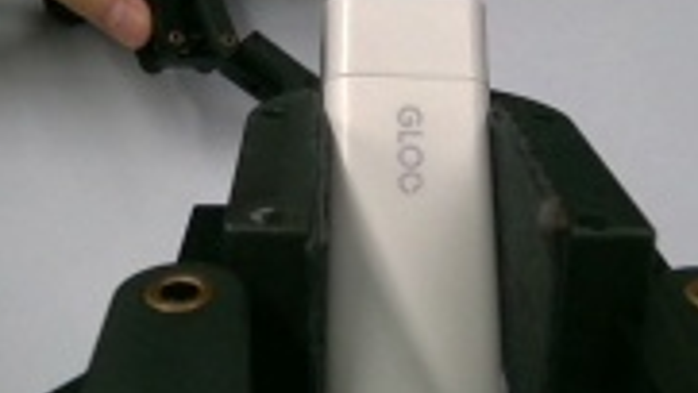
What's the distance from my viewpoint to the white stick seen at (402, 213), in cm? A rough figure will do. 10 centimetres
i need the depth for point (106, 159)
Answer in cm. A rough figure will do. 33 centimetres
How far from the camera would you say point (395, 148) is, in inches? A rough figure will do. 4 inches
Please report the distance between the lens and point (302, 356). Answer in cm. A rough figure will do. 8 centimetres
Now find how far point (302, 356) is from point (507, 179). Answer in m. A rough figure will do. 0.03 metres
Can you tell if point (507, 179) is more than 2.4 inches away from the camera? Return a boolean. true
